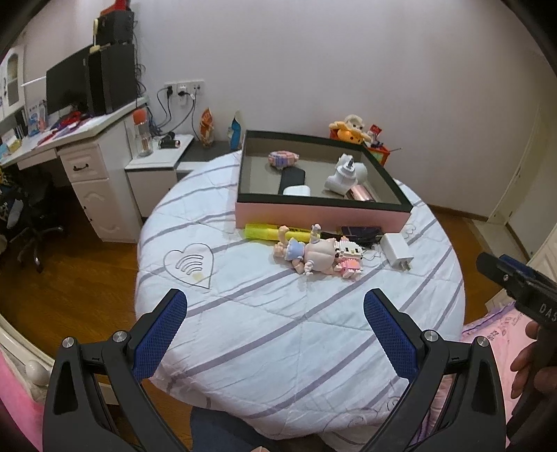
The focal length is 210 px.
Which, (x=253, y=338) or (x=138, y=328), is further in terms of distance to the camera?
(x=253, y=338)

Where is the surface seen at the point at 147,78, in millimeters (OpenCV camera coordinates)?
(-748, -898, 875)

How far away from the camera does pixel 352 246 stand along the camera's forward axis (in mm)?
274

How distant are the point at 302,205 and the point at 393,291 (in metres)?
0.173

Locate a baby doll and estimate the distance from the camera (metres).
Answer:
(306,255), 0.258 metres

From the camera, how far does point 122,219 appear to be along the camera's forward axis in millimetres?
956

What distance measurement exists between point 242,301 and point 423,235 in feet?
1.143

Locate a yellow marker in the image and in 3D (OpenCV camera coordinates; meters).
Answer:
(264, 232), at (-0.011, 0.005, 0.285)

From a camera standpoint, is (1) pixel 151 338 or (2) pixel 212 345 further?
(2) pixel 212 345

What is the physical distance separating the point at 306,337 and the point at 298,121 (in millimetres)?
1245

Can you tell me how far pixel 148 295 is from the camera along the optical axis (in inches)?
8.46

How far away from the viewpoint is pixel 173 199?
33.0 centimetres

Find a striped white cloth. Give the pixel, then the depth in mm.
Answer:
(278,330), 205 mm

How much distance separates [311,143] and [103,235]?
1.297 metres

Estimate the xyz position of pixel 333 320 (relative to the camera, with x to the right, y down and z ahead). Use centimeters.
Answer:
(6.7, 10.2, 21.8)

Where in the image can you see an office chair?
(31, 223)

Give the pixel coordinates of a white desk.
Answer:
(86, 156)

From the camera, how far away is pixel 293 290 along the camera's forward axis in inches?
9.55

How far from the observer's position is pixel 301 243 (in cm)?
27.1

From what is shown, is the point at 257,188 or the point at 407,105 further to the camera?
the point at 407,105

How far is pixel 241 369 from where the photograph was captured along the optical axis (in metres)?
0.172

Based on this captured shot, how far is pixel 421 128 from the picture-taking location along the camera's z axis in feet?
3.783

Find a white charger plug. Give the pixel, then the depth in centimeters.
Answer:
[396, 250], 28.0 centimeters
